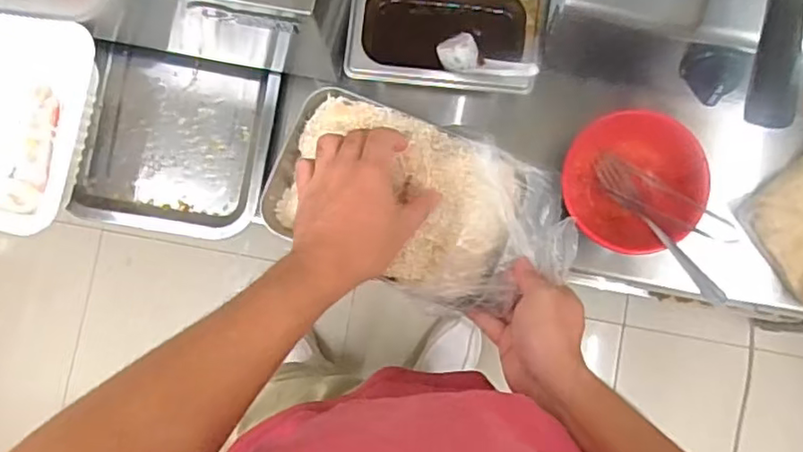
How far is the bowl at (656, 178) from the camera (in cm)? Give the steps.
Edge pixels: (560, 182), (710, 182)
Physical span ≈ 14.0 cm
Apparent span = 710 - 560 = 150 px
Focal length ≈ 620 px
Depth = focal length · physical span / apparent span = 620 · 14.0 / 150 = 57.9 cm
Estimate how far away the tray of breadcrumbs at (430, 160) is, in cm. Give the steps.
Edge pixels: (294, 143), (511, 235)
Physical span ≈ 21.7 cm
Apparent span = √((511 - 294)² + (235 - 143)²) = 236 px
Depth = focal length · physical span / apparent span = 620 · 21.7 / 236 = 57.0 cm
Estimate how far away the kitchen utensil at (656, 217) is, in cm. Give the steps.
Edge pixels: (598, 159), (727, 298)
Physical span ≈ 17.4 cm
Apparent span = √((727 - 598)² + (298 - 159)²) = 190 px
Depth = focal length · physical span / apparent span = 620 · 17.4 / 190 = 56.8 cm
